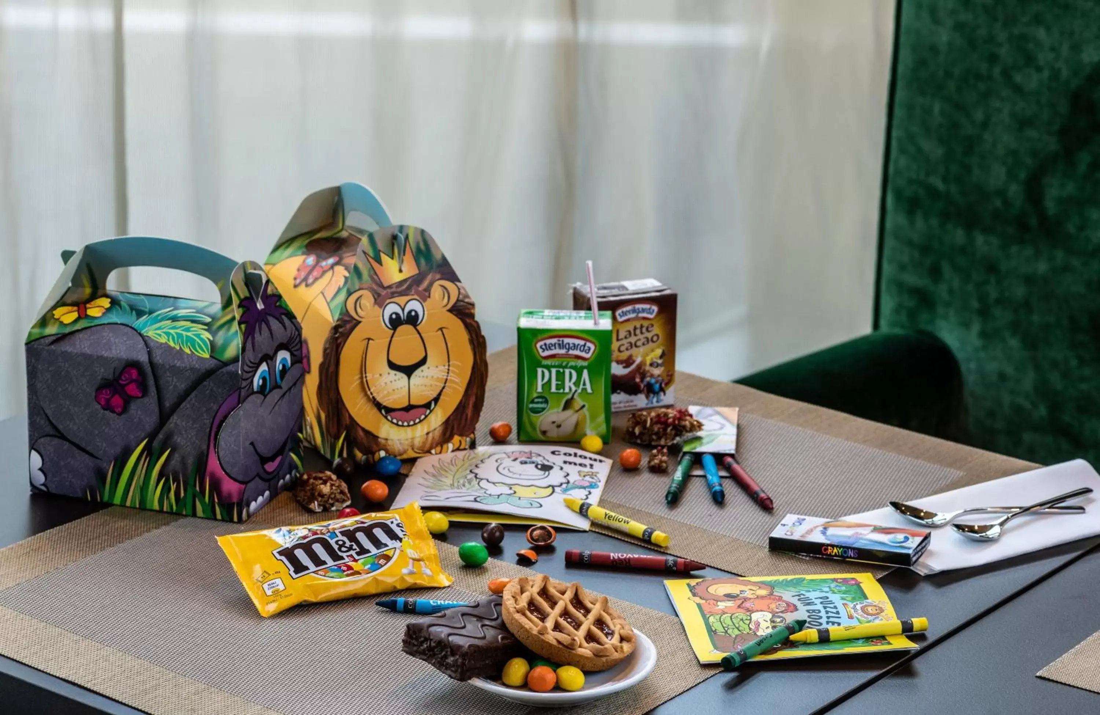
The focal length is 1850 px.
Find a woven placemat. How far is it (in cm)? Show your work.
Pixel: (776, 469)
Endpoints: (485, 419), (954, 482)
Apparent size = sqrt((954 - 485)^2 + (482 - 419)^2) = 473 px
Physical size ≈ 30.7 cm
Depth = focal length * physical size / apparent size = 1850 * 30.7 / 473 = 120.1 cm
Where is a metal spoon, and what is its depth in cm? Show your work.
Pixel: (954, 515)
Endpoints: (894, 510), (1084, 508)
Apparent size = sqrt((1084 - 894)^2 + (510 - 508)^2) = 190 px
Physical size ≈ 11.7 cm
Depth = focal length * physical size / apparent size = 1850 * 11.7 / 190 = 113.9 cm
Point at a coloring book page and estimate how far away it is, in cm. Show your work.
Pixel: (509, 482)
Endpoints: (406, 482), (606, 480)
Apparent size = sqrt((606 - 406)^2 + (482 - 480)^2) = 200 px
Physical size ≈ 13.0 cm
Depth = focal length * physical size / apparent size = 1850 * 13.0 / 200 = 120.2 cm
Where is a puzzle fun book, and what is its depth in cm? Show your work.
Pixel: (779, 606)
Endpoints: (678, 613), (895, 615)
Apparent size = sqrt((895 - 678)^2 + (615 - 613)^2) = 217 px
Physical size ≈ 12.1 cm
Depth = focal length * physical size / apparent size = 1850 * 12.1 / 217 = 103.2 cm
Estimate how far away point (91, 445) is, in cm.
114.1
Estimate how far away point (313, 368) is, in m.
1.215
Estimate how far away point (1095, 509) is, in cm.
116.4
